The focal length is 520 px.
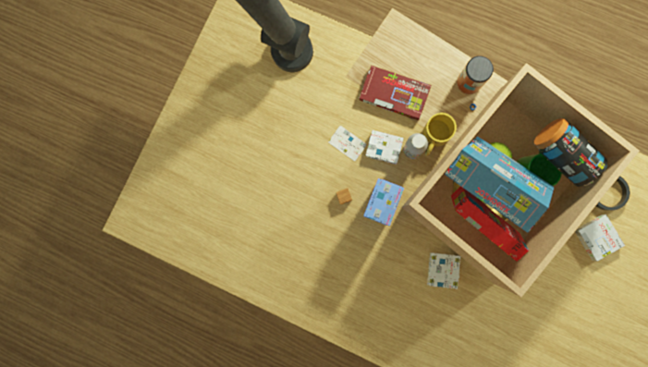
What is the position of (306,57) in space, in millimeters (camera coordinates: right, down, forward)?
(-45, -325, 1329)

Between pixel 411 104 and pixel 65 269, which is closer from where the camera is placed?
pixel 411 104

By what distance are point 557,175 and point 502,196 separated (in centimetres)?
23.3

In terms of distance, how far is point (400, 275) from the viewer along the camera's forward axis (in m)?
1.306

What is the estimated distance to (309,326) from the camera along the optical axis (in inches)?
51.71

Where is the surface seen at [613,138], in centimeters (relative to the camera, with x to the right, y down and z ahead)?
(61.6, -9.6, 107.7)

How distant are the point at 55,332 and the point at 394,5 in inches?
72.40

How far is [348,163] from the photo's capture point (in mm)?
1336

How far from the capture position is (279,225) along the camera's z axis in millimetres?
1338

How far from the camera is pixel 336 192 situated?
4.268 feet

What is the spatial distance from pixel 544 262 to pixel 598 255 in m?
0.275

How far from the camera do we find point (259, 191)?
134.8cm

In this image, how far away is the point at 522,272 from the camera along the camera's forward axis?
1.126m

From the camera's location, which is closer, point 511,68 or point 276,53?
point 276,53

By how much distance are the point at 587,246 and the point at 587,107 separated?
905mm

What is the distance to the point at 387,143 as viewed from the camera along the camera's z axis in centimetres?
130.4
